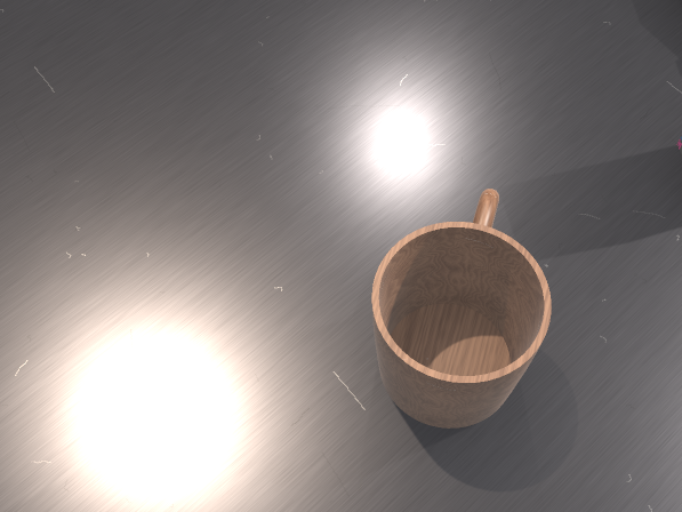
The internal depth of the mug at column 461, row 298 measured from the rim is 76 mm.
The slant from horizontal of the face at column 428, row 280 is 86 deg.
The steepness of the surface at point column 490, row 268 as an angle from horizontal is 87 deg.
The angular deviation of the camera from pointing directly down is 29 deg.
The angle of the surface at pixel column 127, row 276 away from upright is 90 deg.
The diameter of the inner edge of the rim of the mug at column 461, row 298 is 77 mm.
